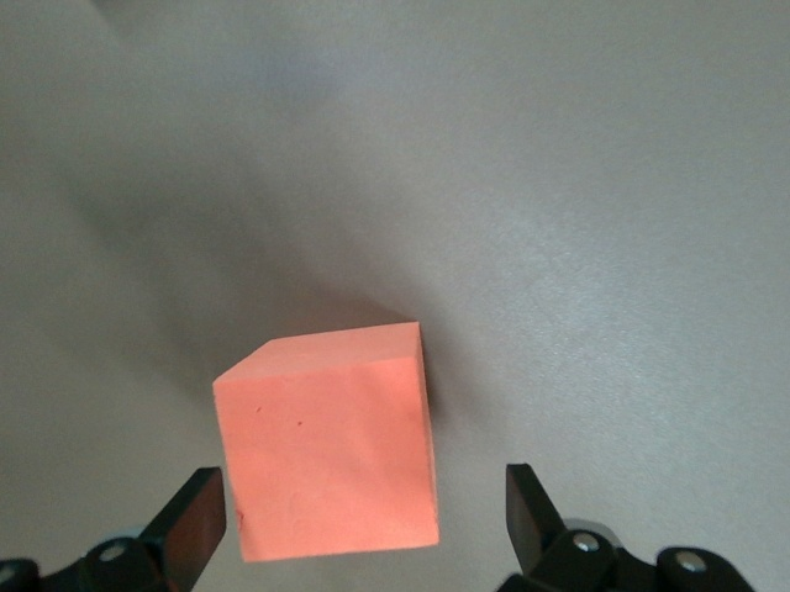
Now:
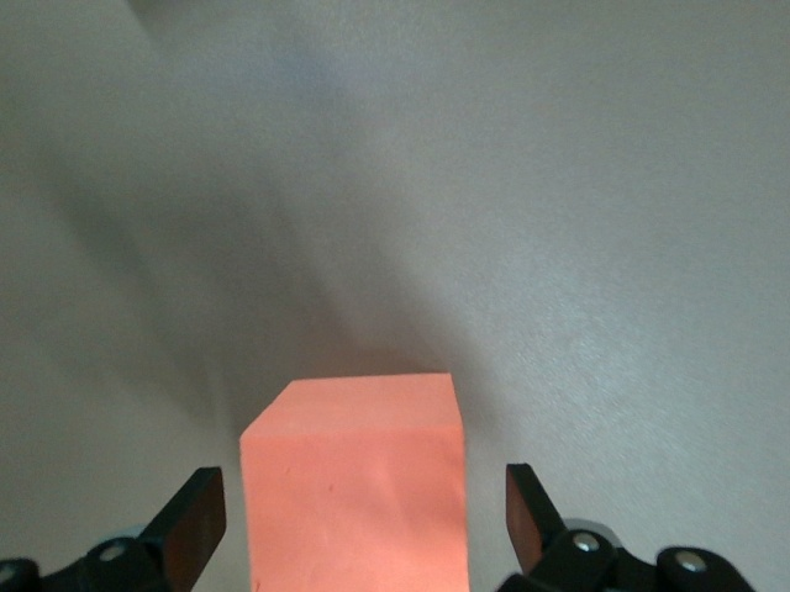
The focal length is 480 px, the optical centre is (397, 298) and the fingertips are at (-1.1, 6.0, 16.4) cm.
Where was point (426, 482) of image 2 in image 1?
[387, 417]
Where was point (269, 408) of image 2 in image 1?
[244, 360]
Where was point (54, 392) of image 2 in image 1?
[57, 373]
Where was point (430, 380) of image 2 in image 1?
[397, 328]
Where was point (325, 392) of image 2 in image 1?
[300, 346]
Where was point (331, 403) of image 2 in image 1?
[303, 353]
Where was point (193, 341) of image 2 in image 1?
[182, 315]
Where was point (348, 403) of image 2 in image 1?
[318, 352]
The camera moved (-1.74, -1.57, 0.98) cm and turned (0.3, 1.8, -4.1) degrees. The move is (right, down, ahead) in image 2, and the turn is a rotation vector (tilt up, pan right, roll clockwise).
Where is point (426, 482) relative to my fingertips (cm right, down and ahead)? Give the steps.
Same point in image 1: (387, 417)
Lens distortion: small
With the camera's turn undone = (387, 417) rotated by (-0.3, -1.8, 4.1) degrees = (363, 418)
Parallax in y = 418 - 482 = -64 px
Pixels from centre = 418 - 298 = 120 px
Depth = (focal length × move down - pixels from centre × move ahead) / parallax = (480 × (-1.57) - 120 × 0.98) / (-64) = (-753.6 - 117.6) / (-64) = -871.2 / (-64) = 13.6 cm
Right of the camera = (x - centre x) × depth / focal length = (426 - 397) × 13.6 / 480 = 0.8 cm
Down from the camera = (y - centre y) × depth / focal length = (482 - 298) × 13.6 / 480 = 5.2 cm
From the fingertips = (right, down, depth) - fingertips = (0.8, 5.2, 13.6) - (-1.1, 6.0, 16.4) = (1.9, -0.8, -2.8) cm
If I closed now, would that point be between the fingertips? maybe
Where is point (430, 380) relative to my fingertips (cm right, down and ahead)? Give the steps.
Same point in image 1: (397, 328)
Lens distortion: small
With the camera's turn undone = (397, 328) rotated by (-0.3, -1.8, 4.1) degrees = (380, 330)
Parallax in x = 380 - 430 = -50 px
Pixels from centre = 380 - 397 = -17 px
Depth = (focal length × move right - pixels from centre × move ahead) / parallax = (480 × (-1.74) - (-17) × 0.98) / (-50) = (-835.2 - (-16.66)) / (-50) = -818.54 / (-50) = 16.4 cm
Right of the camera = (x - centre x) × depth / focal length = (430 - 397) × 16.4 / 480 = 1.1 cm
Down from the camera = (y - centre y) × depth / focal length = (380 - 298) × 16.4 / 480 = 2.8 cm
From the fingertips = (right, down, depth) - fingertips = (1.1, 2.8, 16.4) - (-1.1, 6.0, 16.4) = (2.2, -3.2, 0.0) cm
If I closed now, would that point be between the fingertips? no
